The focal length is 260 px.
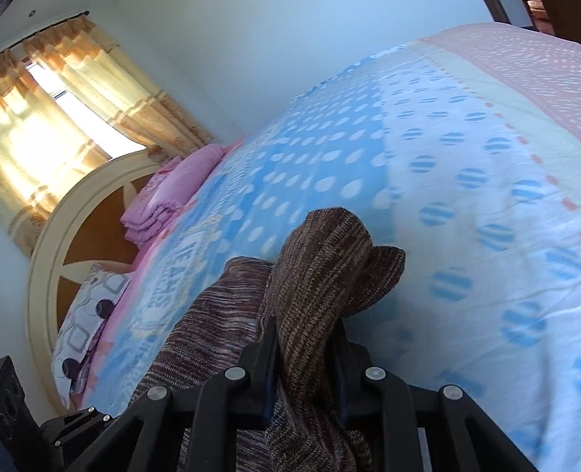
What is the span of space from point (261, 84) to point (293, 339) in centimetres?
225.2

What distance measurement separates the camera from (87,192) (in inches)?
40.61

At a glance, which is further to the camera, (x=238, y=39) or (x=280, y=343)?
(x=238, y=39)

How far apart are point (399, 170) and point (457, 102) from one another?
0.17 metres

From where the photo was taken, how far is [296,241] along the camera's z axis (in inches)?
4.72

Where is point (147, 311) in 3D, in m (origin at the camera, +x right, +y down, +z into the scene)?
(-0.329, 0.166, 0.507)

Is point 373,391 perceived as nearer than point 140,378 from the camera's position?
Yes

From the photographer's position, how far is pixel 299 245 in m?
0.12

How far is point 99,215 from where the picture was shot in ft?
3.51

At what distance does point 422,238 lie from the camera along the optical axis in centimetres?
18.1

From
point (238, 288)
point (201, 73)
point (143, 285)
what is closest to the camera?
point (238, 288)

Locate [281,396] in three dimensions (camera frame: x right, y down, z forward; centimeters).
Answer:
(-0.4, 5.9, 8.2)

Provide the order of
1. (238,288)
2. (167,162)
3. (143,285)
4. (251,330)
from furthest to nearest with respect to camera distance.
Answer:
(167,162) → (143,285) → (238,288) → (251,330)

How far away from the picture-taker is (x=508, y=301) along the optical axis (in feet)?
0.35

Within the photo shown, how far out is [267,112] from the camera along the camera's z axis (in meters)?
2.08

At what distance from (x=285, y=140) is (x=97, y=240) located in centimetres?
107.3

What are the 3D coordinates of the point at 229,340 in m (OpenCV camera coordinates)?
(-0.044, 0.073, 0.168)

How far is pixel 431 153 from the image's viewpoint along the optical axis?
0.771 feet

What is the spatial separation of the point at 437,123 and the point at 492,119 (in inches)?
2.96

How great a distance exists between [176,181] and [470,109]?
3.657ft

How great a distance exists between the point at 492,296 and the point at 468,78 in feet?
1.28

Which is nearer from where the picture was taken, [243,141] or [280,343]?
[280,343]

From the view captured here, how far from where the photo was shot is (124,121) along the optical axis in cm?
121.2
